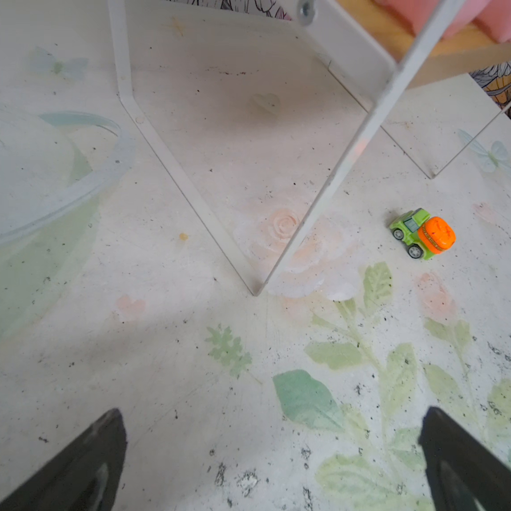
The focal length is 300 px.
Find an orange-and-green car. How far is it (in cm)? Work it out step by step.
Position in the image: (420, 230)
Endpoints: (406, 213), (440, 253)
Span in the image = sqrt((440 - 406)**2 + (253 - 213)**2) = 52 px
Real span ~ 4.6 cm
Distance = focal length * real span / span in the image = 300 * 4.6 / 52 = 26.5 cm
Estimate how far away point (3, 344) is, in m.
0.157
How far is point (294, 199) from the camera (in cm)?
27.8
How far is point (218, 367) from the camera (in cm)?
18.7
